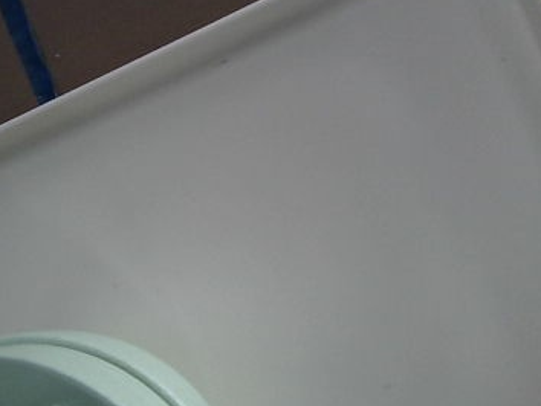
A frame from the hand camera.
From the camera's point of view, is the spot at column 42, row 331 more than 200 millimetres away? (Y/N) Y
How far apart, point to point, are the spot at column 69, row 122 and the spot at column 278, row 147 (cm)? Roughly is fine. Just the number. 8
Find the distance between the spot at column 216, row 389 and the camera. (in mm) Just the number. 272
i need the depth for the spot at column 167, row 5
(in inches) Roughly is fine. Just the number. 11
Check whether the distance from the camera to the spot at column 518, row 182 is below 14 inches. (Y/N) Y
